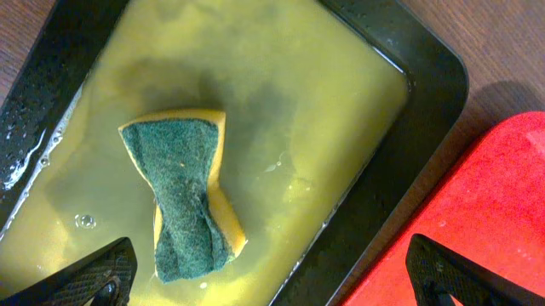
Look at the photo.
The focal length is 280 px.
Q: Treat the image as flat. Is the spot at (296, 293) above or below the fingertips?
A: below
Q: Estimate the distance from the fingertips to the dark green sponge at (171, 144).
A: 77 mm
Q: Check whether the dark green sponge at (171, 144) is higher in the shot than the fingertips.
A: yes
